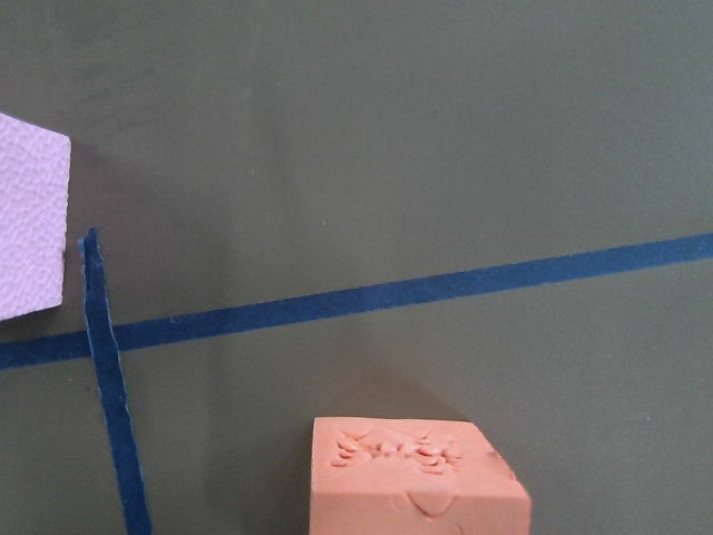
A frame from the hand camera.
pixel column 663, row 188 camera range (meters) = 0.20
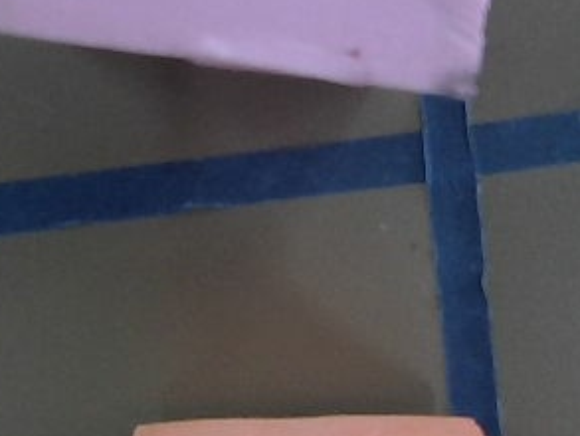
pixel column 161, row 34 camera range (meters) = 0.11
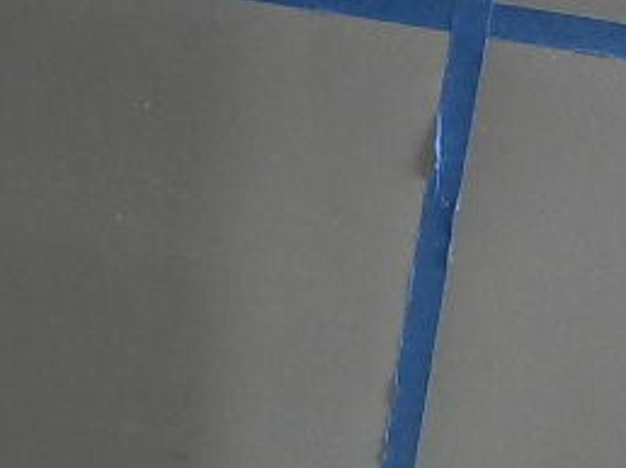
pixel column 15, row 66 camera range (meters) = 0.32
